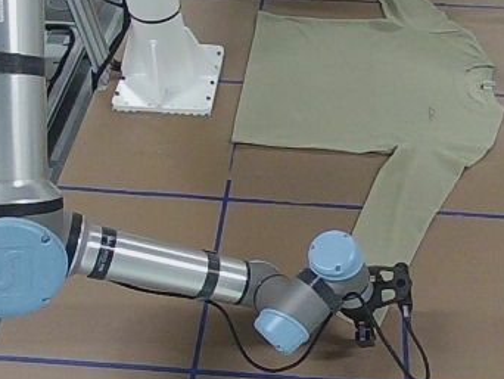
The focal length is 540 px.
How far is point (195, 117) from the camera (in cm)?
140.4
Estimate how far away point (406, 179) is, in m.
1.289
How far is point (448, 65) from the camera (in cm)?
152.4
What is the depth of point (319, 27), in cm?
162.7
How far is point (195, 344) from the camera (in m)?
1.054
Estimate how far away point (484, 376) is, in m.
1.020
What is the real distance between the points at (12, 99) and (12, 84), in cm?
1.5
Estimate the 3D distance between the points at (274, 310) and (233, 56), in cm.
97.4
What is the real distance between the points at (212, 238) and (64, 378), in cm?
39.9
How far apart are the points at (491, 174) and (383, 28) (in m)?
0.587
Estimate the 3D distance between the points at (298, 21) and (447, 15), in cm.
45.6
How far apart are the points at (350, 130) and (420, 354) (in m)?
0.598
